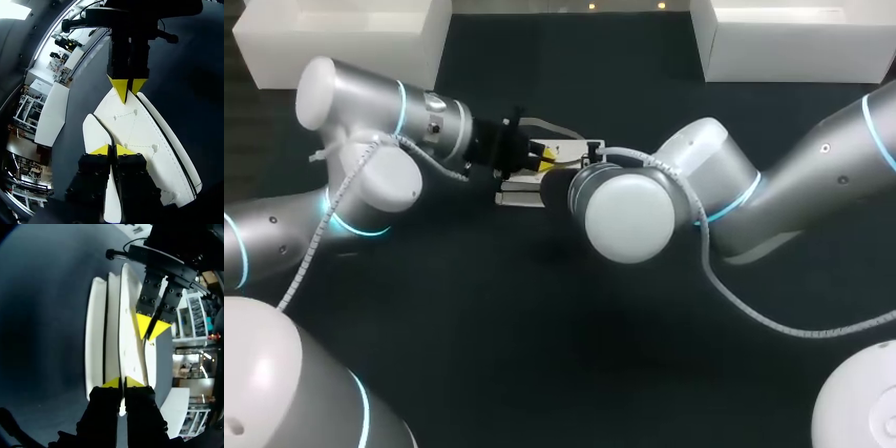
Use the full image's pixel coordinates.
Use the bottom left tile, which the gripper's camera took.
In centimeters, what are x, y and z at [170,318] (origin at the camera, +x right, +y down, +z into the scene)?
(8.0, -2.5, 11.7)

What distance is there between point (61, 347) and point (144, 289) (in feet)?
0.398

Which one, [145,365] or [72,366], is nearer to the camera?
[72,366]

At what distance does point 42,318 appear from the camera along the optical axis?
0.089 metres

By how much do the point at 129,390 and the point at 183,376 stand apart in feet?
13.904

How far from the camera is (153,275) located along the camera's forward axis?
0.315 ft

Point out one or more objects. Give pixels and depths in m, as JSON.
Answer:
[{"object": "white layers", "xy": [95, 331], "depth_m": 0.141}]

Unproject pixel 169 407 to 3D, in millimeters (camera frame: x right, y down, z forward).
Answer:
(281, 360, 339)

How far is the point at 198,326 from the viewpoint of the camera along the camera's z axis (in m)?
1.685

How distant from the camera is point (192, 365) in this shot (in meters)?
2.695

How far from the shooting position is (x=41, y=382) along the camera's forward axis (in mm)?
79

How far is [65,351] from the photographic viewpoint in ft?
0.355

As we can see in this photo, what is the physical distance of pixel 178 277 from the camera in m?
0.082

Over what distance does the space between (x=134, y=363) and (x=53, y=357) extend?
0.104 m

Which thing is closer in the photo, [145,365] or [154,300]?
[154,300]

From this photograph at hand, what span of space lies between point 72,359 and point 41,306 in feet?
0.243

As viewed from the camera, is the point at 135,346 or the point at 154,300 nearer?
the point at 154,300

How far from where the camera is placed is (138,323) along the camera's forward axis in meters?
0.132
